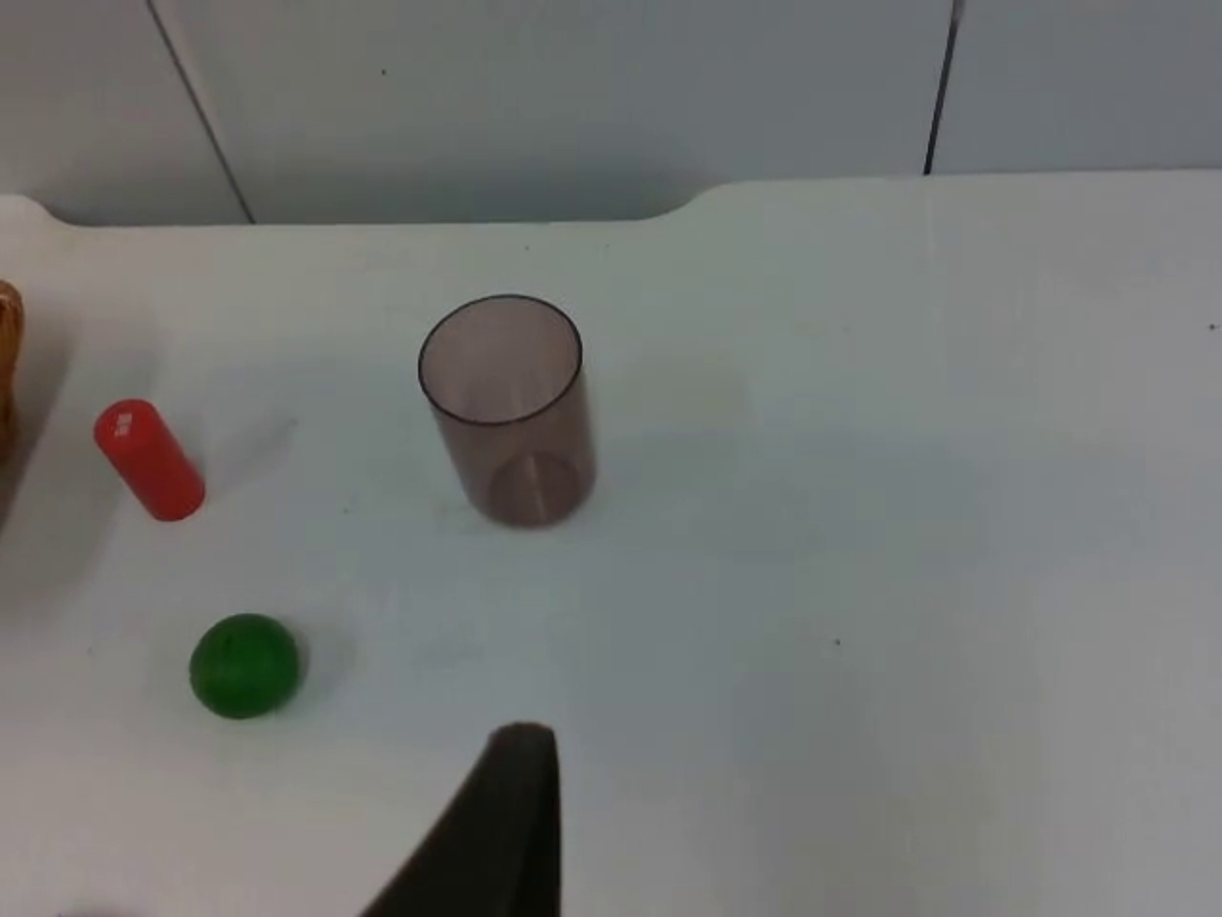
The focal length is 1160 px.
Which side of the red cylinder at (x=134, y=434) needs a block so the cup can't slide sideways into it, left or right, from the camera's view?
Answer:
right
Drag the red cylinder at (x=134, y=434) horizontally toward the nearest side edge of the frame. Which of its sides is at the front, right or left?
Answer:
left
